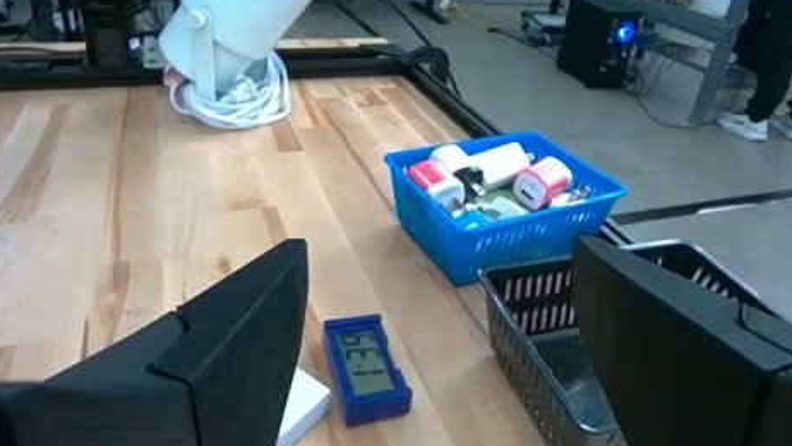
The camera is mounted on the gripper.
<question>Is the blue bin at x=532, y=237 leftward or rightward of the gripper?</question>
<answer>right</answer>
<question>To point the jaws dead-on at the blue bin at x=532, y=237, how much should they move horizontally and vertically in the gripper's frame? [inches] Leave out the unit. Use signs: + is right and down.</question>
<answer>3.1, 4.6</answer>
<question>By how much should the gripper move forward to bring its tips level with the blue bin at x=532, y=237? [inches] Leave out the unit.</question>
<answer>9.7</answer>
